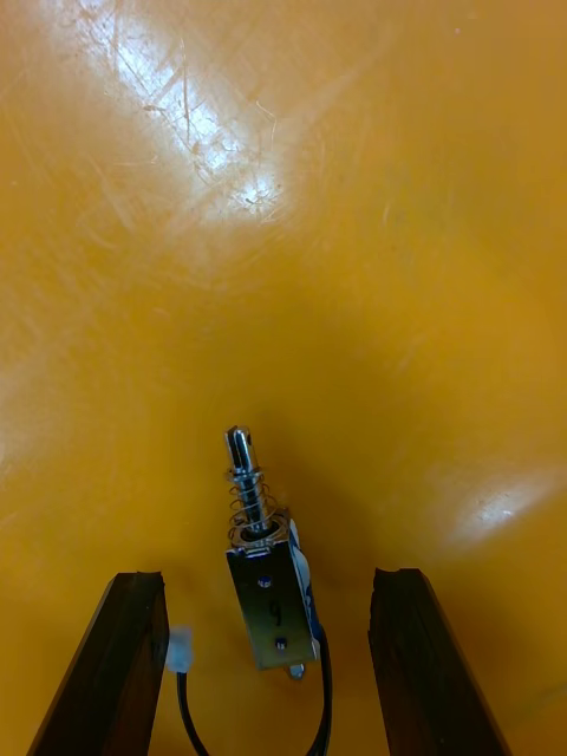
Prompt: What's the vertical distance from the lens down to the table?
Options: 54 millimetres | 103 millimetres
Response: 103 millimetres

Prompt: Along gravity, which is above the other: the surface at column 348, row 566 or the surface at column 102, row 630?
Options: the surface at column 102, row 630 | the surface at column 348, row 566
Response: the surface at column 102, row 630

